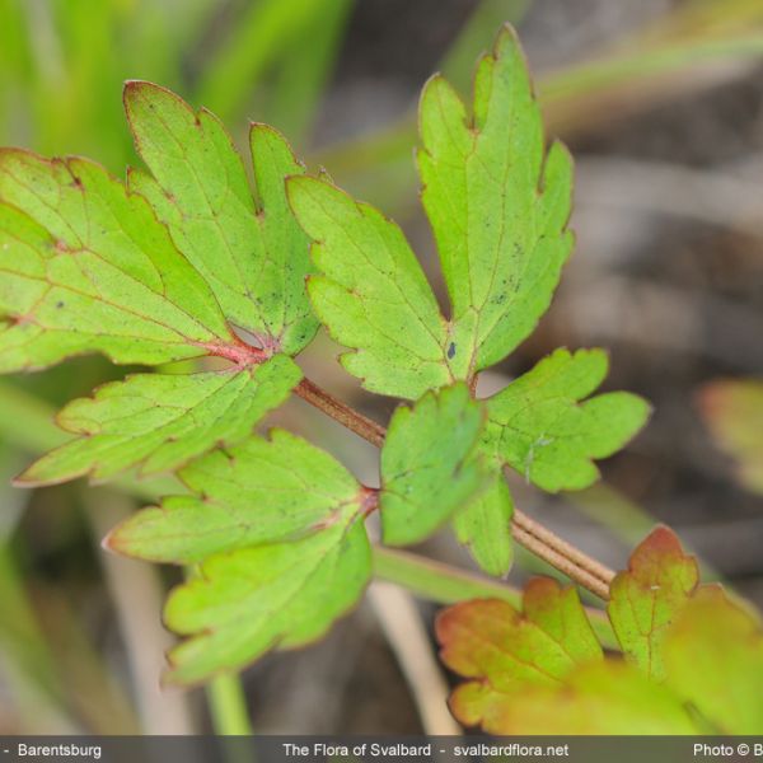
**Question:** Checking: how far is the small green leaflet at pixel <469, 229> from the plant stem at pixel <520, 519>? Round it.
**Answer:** About 2 centimetres.

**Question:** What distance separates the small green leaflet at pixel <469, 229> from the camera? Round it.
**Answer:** About 11 centimetres.

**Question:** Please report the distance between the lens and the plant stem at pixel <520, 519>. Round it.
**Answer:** About 10 centimetres.

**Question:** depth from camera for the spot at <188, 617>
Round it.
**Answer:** About 9 centimetres.

